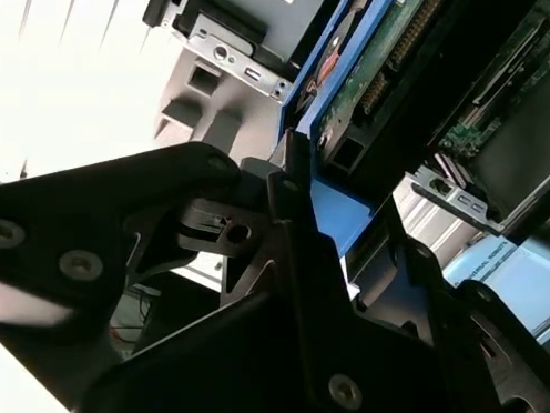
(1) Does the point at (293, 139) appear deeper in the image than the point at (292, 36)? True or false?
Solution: false
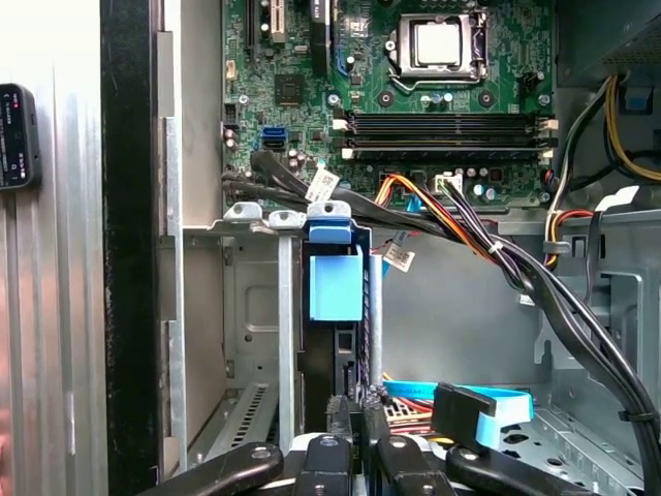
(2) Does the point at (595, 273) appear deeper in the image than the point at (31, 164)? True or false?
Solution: false
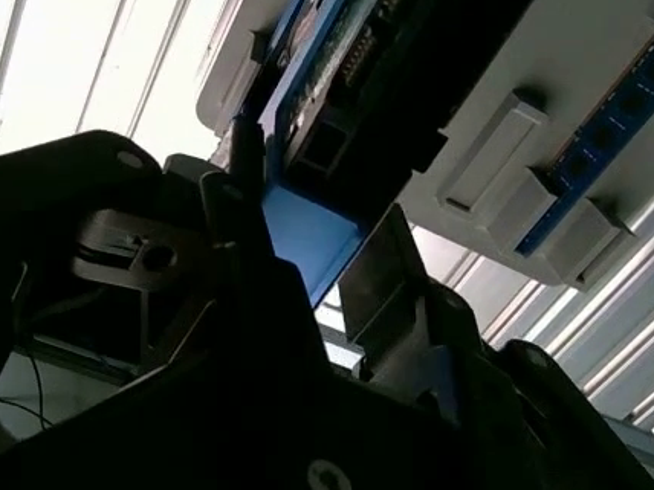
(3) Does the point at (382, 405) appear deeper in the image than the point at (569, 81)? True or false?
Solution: false
